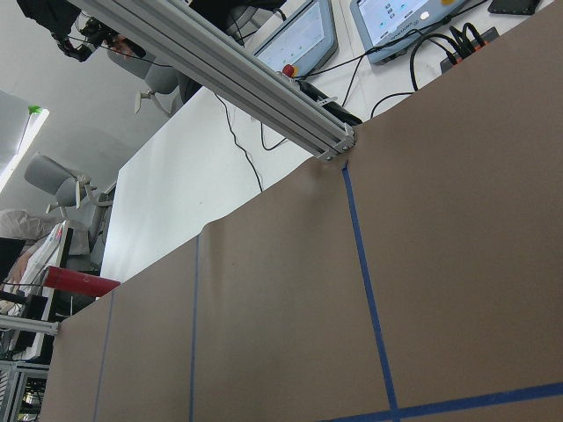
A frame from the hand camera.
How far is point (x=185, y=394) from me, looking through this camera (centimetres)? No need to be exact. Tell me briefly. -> Somewhere near 74cm.
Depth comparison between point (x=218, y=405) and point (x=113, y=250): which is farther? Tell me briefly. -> Probably point (x=113, y=250).
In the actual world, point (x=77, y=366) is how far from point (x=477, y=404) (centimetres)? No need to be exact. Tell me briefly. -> ~108cm
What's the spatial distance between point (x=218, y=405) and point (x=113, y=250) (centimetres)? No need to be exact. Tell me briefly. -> I'd say 100cm.
